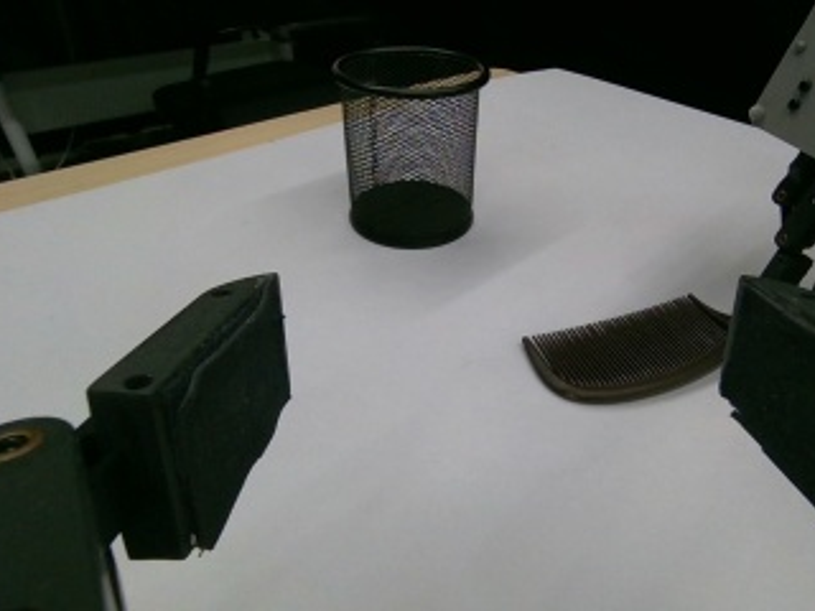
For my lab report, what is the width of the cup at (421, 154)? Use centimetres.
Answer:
7.5 cm
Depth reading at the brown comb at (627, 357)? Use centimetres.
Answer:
27.9 cm
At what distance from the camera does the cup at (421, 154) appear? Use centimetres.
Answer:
31.2 cm
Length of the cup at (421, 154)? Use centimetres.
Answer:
12.9 cm
